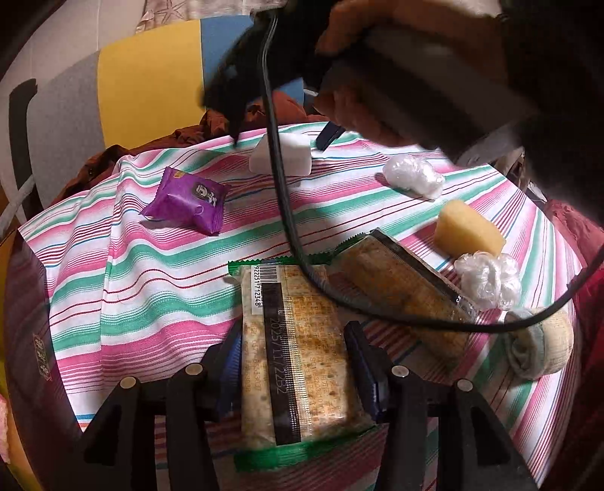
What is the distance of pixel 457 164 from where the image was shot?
0.06 metres

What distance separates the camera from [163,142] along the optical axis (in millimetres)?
553

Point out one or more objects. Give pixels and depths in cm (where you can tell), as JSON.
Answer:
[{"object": "striped cloth", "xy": [151, 276], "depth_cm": 12.0}, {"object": "glossy purple sachet", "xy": [187, 200], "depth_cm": 15.3}, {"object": "rolled sock", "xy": [540, 344]}, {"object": "black cable", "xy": [281, 189]}, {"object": "cracker pack", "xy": [296, 351], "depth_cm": 9.5}]

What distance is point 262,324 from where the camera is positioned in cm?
10.5

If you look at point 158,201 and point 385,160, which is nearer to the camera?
point 158,201

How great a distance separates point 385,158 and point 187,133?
0.54m

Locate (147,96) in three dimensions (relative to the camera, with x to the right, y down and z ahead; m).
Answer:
(-0.484, -0.542, 0.484)

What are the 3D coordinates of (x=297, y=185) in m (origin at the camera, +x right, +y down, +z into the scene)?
(0.001, -0.077, 0.220)

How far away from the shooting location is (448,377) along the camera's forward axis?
0.10 metres

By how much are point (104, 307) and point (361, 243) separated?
6.84 inches

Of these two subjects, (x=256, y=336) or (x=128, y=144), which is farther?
(x=128, y=144)

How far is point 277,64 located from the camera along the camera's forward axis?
0.362ft

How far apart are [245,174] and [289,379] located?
20.1 cm

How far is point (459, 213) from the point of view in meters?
0.16

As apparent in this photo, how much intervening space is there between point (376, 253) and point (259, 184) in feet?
0.44

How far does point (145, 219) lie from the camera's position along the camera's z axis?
0.16 m

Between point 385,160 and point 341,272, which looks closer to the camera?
point 341,272

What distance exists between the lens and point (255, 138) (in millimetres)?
287
